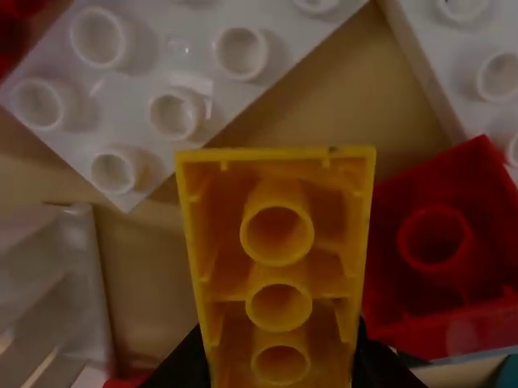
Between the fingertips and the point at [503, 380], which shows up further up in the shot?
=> The fingertips.
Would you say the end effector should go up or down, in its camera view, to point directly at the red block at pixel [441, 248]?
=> Up.
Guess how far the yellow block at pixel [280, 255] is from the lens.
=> 6.4 cm.
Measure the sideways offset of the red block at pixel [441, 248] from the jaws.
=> Right 3.5 cm.
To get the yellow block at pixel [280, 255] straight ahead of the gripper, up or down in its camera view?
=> Up.
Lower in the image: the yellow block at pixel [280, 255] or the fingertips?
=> The fingertips.
